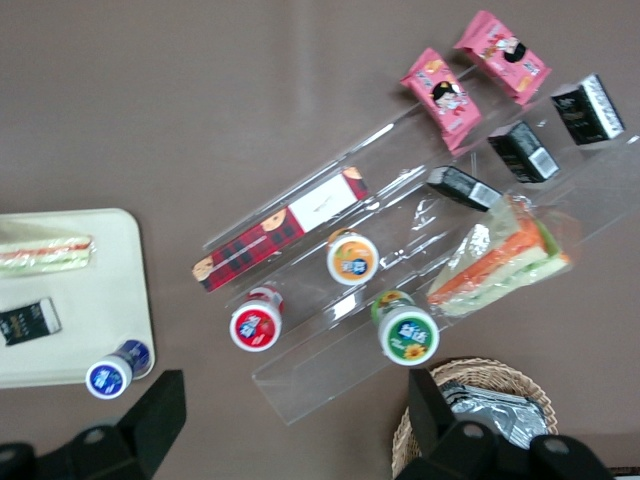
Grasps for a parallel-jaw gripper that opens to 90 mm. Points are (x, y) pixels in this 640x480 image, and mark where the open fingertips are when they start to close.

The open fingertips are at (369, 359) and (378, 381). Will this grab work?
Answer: No

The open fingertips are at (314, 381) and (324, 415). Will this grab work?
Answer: Yes

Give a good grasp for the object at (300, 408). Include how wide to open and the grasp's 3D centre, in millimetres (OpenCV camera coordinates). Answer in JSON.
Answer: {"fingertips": [[291, 394], [326, 412]], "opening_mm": 62, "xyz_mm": [-24, 253, 594]}

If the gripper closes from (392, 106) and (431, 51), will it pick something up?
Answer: No

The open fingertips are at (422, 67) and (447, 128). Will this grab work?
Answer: No

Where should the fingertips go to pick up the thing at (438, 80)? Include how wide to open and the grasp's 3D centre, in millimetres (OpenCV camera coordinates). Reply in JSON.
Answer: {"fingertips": [[416, 121], [464, 86]], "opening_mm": 80, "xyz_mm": [159, -187, 526]}

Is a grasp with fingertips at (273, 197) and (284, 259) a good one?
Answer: Yes

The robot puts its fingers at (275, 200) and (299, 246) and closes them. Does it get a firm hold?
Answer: Yes

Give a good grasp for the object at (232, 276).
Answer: [[267, 206], [294, 248]]

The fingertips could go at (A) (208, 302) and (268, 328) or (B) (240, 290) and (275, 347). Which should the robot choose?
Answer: B

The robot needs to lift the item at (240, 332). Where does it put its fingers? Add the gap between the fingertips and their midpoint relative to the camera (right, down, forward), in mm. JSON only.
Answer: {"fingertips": [[228, 306], [288, 331]], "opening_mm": 77, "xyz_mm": [-77, 92, 452]}

